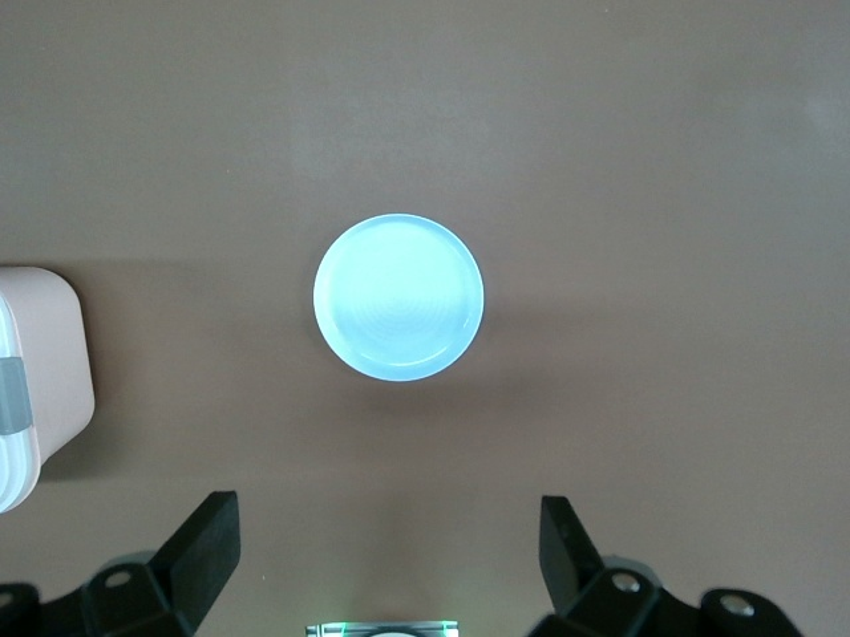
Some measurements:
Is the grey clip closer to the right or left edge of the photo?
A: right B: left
B
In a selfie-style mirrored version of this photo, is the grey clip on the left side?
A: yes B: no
B
